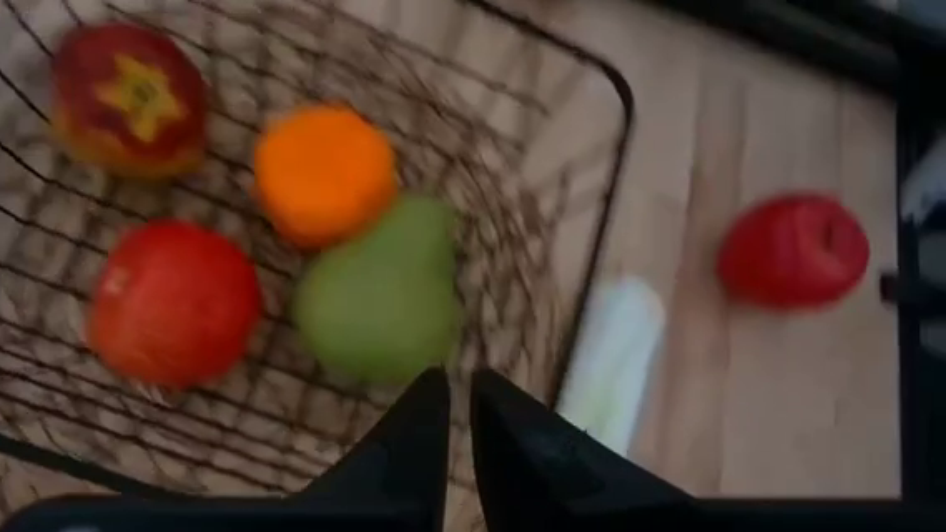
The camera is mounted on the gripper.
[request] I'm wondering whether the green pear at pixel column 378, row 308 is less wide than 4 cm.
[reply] No.
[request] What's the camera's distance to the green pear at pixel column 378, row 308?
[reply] The green pear at pixel column 378, row 308 sits about 24.0 cm away.
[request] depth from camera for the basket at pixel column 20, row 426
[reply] Its depth is about 26.2 cm.
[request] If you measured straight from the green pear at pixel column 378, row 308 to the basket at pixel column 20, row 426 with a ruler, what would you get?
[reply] They're about 18.8 cm apart.
